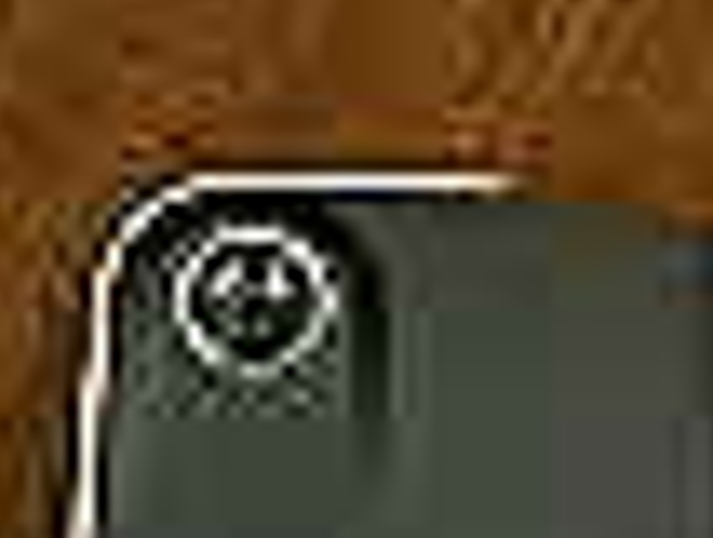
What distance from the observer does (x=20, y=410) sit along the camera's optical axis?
28.16 inches

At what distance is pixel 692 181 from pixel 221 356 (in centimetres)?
43.8

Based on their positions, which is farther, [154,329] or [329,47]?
[329,47]

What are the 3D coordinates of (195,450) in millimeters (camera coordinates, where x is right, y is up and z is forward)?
(-55, -65, 445)

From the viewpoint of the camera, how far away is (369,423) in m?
0.45

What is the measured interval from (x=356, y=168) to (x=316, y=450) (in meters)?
0.35

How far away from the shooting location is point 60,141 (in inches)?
30.14

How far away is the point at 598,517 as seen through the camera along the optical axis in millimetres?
440

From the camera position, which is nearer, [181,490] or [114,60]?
[181,490]

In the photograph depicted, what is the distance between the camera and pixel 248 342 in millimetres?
457

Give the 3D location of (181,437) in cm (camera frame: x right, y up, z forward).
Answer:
(-6.0, -6.0, 44.6)

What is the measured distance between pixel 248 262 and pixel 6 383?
0.996ft

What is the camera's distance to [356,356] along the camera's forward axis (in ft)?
1.51

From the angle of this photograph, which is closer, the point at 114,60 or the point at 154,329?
the point at 154,329

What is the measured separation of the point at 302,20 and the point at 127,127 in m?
0.13

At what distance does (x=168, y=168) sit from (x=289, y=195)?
29.4 cm

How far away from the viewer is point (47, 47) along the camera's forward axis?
2.570ft

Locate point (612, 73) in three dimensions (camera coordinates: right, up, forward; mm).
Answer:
(169, 129, 807)

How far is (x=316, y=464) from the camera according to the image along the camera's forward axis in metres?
0.45

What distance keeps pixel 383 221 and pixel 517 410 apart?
8.9 cm

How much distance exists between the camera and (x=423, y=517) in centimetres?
44.0
